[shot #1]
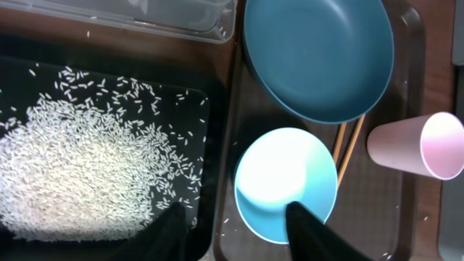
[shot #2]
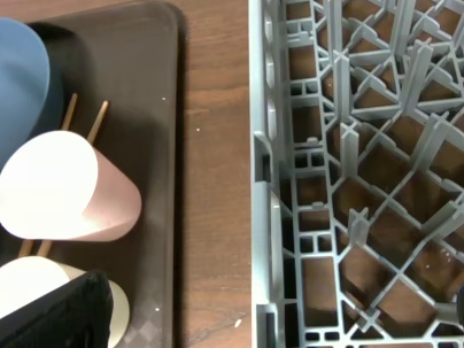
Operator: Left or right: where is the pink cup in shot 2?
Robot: left
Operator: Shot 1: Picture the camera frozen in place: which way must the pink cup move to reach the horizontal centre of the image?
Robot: left
